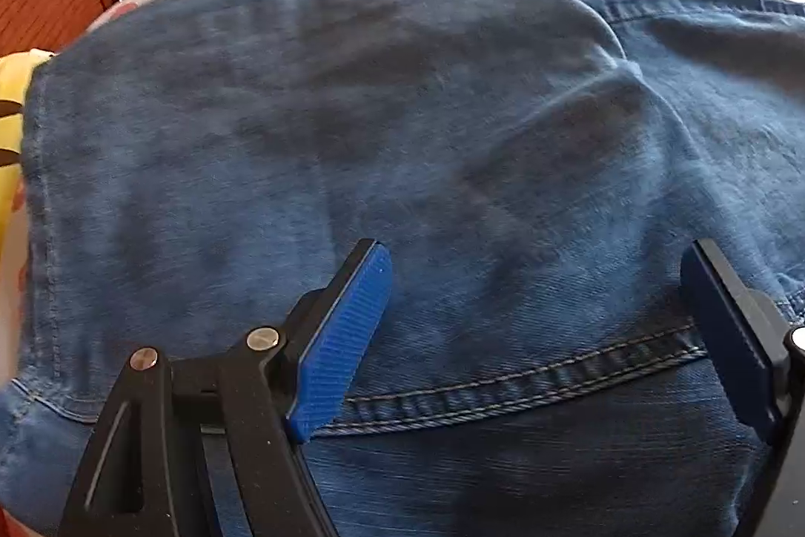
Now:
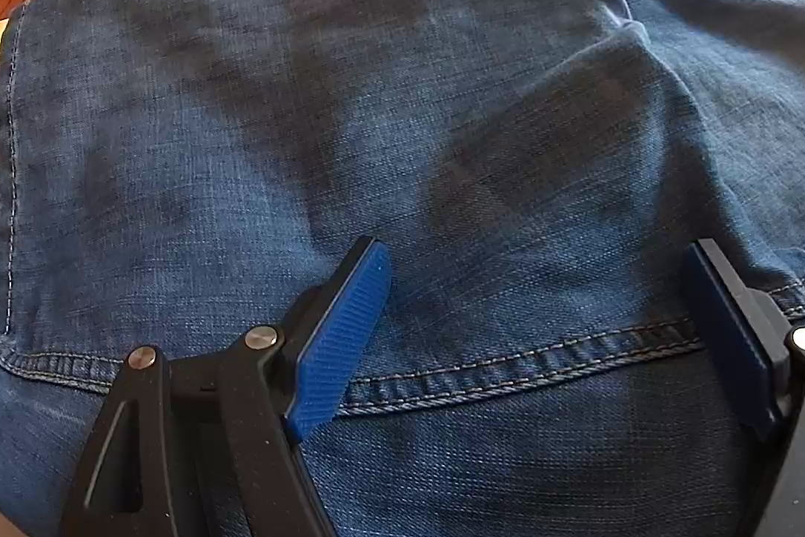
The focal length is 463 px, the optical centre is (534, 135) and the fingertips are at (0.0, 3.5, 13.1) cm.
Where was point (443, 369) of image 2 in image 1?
[463, 385]
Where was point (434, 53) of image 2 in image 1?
[443, 106]
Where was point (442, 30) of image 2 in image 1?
[448, 86]
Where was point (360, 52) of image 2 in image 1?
[377, 109]
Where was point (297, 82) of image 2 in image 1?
[320, 136]
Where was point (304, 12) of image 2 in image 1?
[320, 69]
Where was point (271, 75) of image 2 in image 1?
[294, 129]
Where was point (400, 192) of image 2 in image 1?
[416, 218]
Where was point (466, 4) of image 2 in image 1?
[470, 59]
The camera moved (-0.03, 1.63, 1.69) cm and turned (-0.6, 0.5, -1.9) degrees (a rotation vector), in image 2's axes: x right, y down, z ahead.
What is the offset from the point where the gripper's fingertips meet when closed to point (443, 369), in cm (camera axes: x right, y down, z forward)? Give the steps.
Same point in image 1: (463, 385)
Lens distortion: too large to triangulate
Estimated depth ≈ 9.8 cm
Right of the camera ≈ -2.1 cm
Down from the camera ≈ 5.6 cm
Offset = (right, down, depth) - fingertips = (-2.1, 5.6, 9.8) - (0.0, 3.5, 13.1) = (-2.1, 2.1, -3.3) cm
Is that point where the fingertips would close? maybe
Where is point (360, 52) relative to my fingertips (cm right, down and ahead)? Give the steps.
Same point in image 1: (377, 109)
Lens distortion: too large to triangulate
Estimated depth ≈ 14.6 cm
Right of the camera ≈ -5.8 cm
Down from the camera ≈ -2.8 cm
Offset = (right, down, depth) - fingertips = (-5.8, -2.8, 14.6) - (0.0, 3.5, 13.1) = (-5.8, -6.3, 1.5) cm
Is that point where the fingertips would close? no
